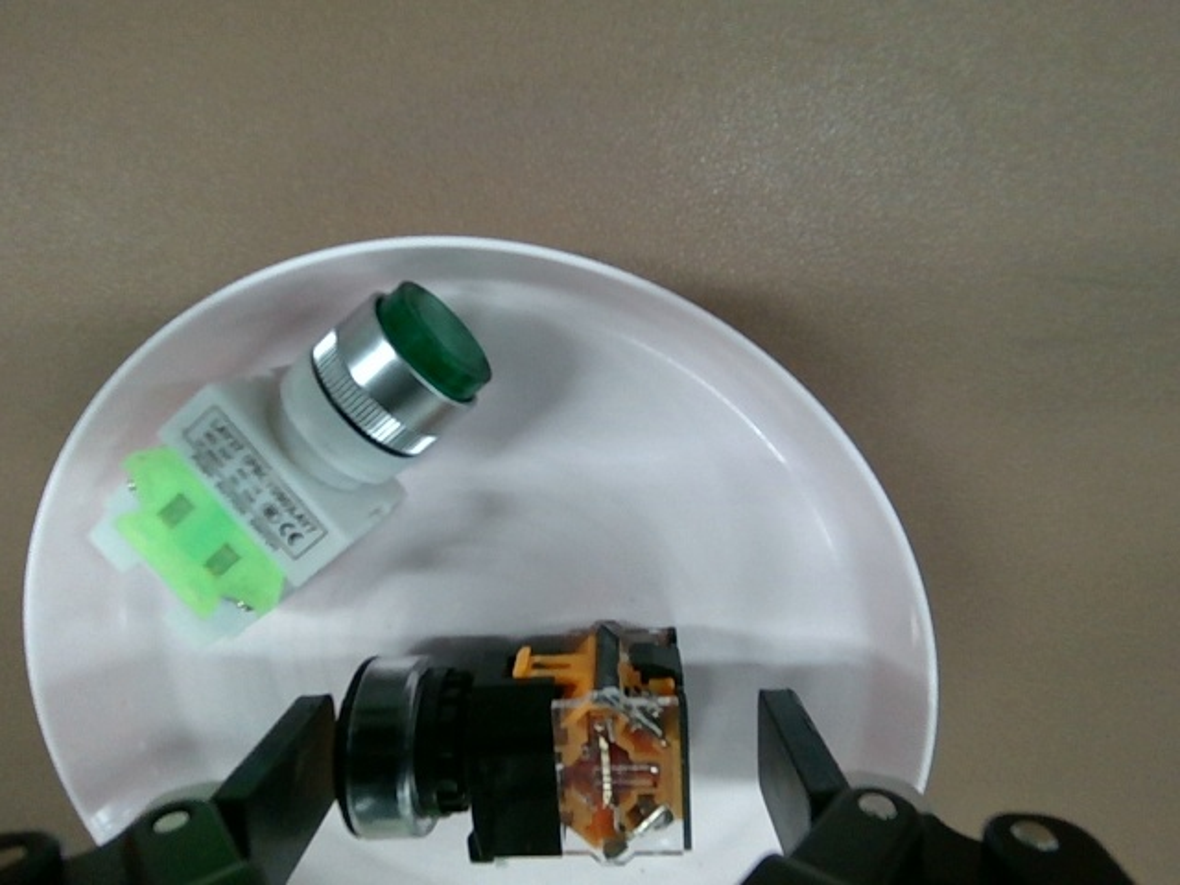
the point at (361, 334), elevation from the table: 25 millimeters
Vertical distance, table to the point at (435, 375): 24 millimeters
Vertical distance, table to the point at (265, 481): 30 millimeters
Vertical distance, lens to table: 143 millimeters
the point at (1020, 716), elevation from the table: 0 millimeters
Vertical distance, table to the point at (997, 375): 0 millimeters
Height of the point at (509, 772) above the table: 30 millimeters
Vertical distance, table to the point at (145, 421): 17 millimeters
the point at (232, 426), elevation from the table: 30 millimeters
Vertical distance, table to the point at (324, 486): 27 millimeters
